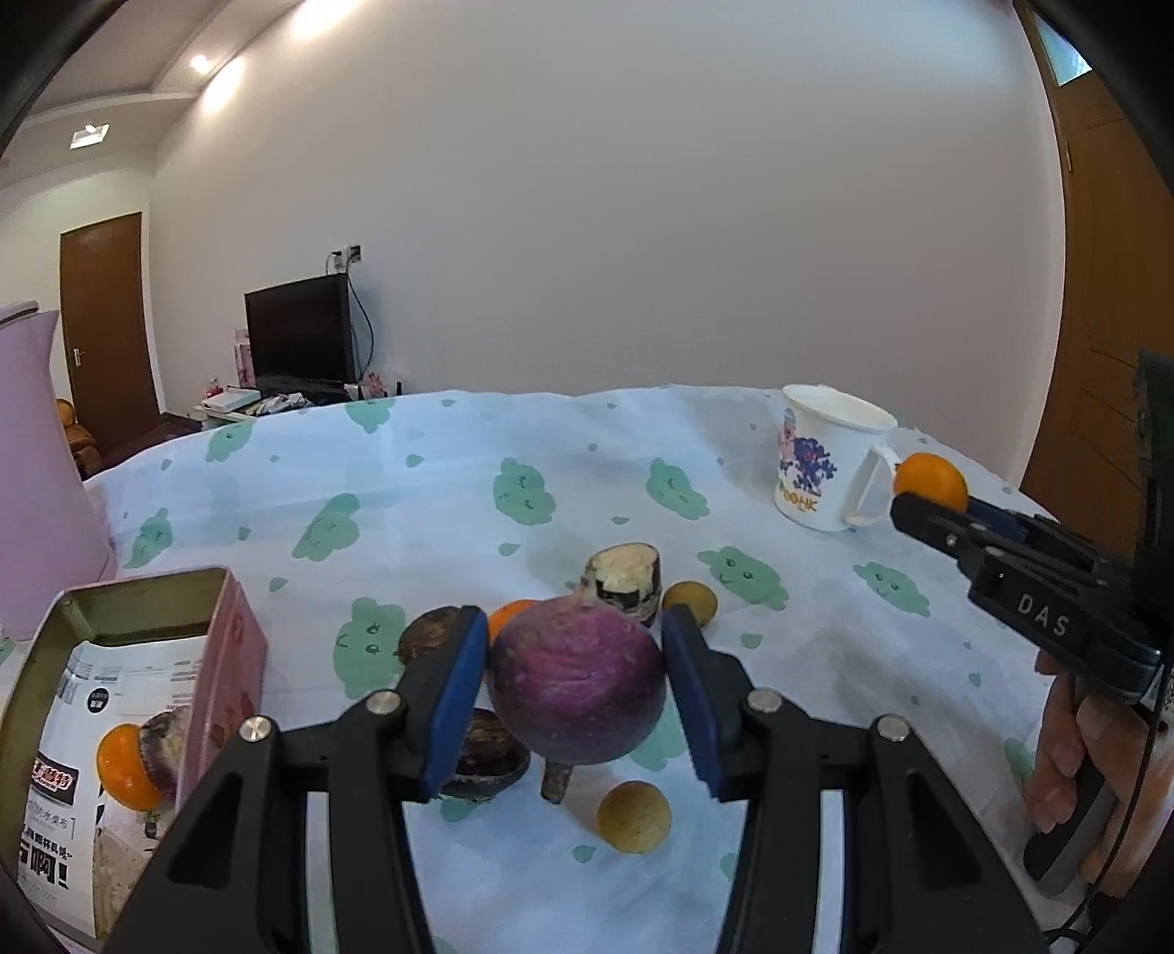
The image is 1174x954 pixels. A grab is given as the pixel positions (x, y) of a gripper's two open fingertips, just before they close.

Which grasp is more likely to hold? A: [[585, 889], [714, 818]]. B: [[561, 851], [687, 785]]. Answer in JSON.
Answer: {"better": "B", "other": "slips"}

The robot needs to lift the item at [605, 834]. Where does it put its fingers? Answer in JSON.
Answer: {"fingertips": [[569, 802], [693, 845]]}

